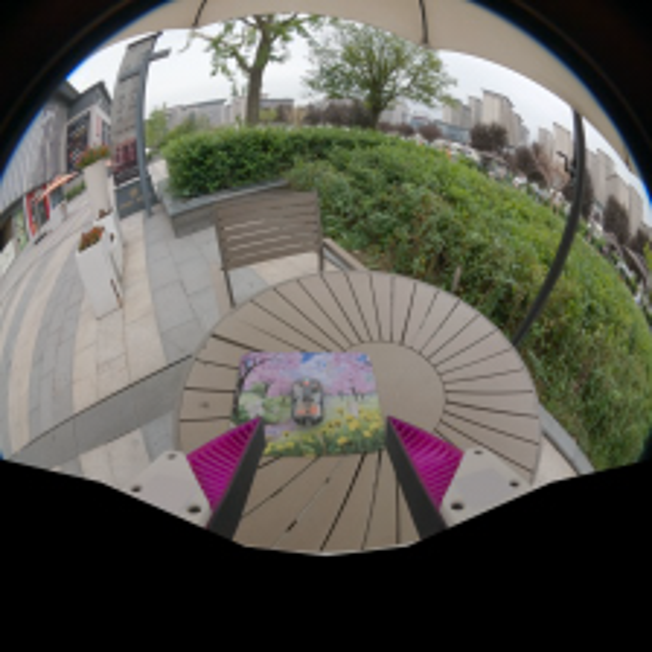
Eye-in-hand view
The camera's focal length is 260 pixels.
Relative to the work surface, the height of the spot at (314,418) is 24 mm.
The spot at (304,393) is 27 mm above the work surface.
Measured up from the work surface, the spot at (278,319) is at 0 mm.
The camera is 424 mm above the work surface.
